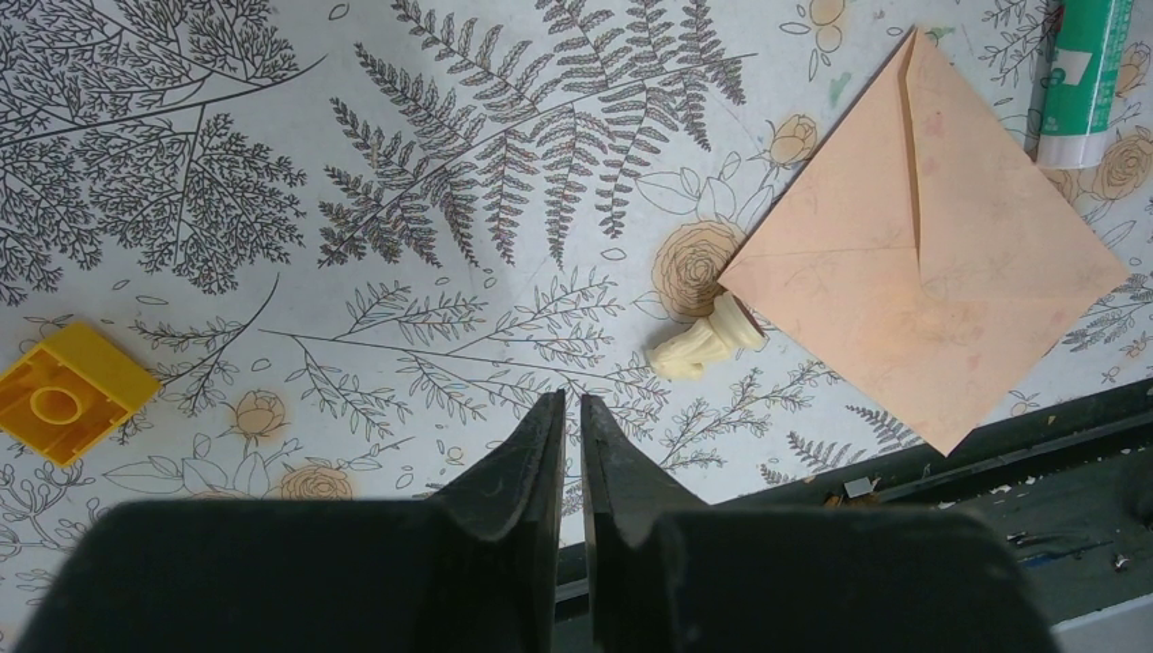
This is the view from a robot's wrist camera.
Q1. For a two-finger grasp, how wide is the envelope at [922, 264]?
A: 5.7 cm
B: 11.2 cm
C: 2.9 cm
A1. B

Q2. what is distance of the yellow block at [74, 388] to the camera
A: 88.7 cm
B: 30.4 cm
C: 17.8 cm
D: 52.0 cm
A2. C

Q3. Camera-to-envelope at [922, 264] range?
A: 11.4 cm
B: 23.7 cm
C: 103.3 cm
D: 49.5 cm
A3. B

